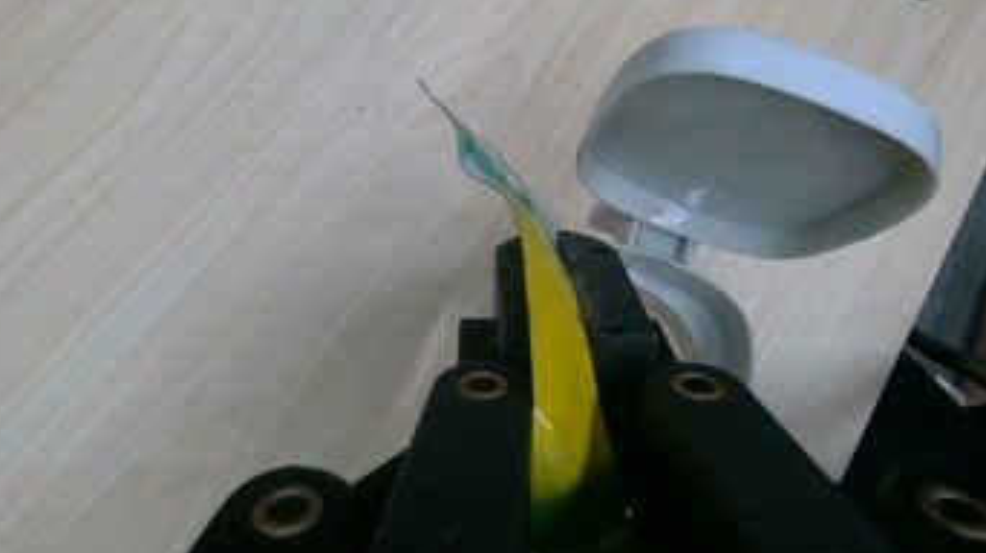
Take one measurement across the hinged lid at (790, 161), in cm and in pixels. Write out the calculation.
Real size ≈ 7.2 cm
Edge pixels: (603, 93), (920, 208)
Size in the image = sqrt((920 - 603)^2 + (208 - 93)^2) = 337 px
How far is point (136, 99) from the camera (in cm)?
28.5
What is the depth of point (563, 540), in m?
0.074
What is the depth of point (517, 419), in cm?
6.7
